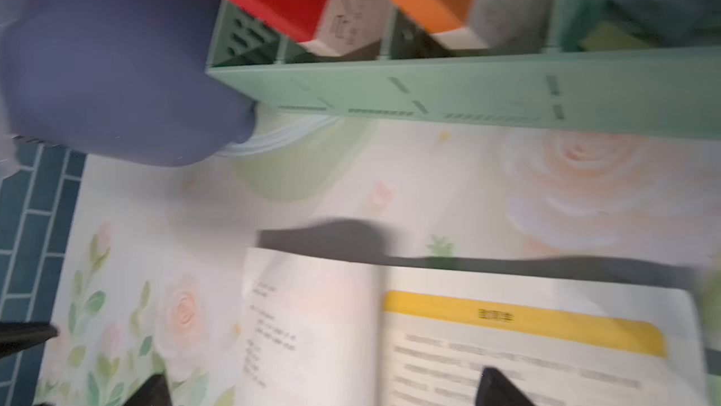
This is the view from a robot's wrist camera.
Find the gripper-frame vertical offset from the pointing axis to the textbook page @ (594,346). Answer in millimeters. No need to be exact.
Down 81 mm
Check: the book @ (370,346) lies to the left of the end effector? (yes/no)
No
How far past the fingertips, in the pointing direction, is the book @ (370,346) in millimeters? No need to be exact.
123 mm
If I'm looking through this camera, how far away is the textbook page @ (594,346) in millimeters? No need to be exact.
200 mm
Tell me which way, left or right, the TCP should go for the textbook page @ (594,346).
Right
